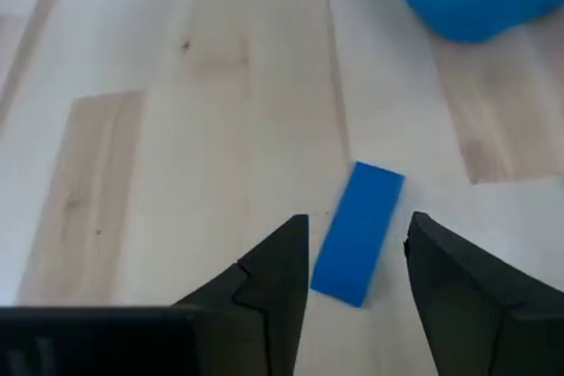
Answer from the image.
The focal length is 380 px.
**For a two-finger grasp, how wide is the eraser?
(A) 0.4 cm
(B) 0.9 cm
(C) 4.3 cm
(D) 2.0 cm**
(D)

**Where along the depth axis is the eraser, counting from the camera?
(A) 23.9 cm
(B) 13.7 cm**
(B)

